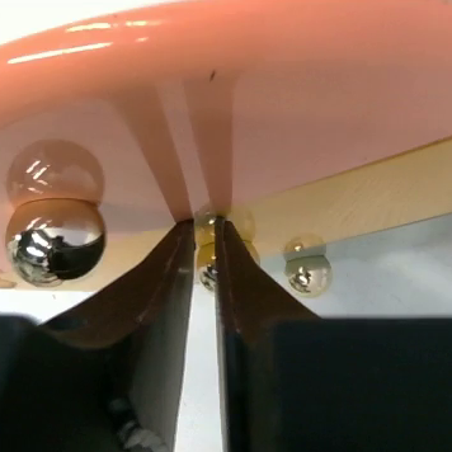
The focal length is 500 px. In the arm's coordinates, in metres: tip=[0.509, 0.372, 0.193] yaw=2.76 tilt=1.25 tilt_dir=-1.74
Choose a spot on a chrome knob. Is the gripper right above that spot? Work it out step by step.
Chrome knob: at (53, 236)
Spot straight below the gripper: (204, 233)
Error right in the picture ≈ -0.009 m
Error up in the picture ≈ -0.008 m
Picture right, in the arm's axes = (cos(yaw), sin(yaw)) = (cos(2.76), sin(2.76)) = (-0.928, 0.372)
Picture up, in the arm's axes = (-sin(yaw), cos(yaw)) = (-0.372, -0.928)
Move = error right * picture right + error up * picture up = -0.009 * (-0.928, 0.372) + (-0.008) * (-0.372, -0.928) = (0.011, 0.004) m
Target = tip + move = (0.509, 0.372) + (0.011, 0.004) = (0.520, 0.376) m
Distance to move = sqrt(0.011^2 + 0.004^2) = 0.012 m
Lined up (within 0.02 m)? 0.012 < 0.02, so yes
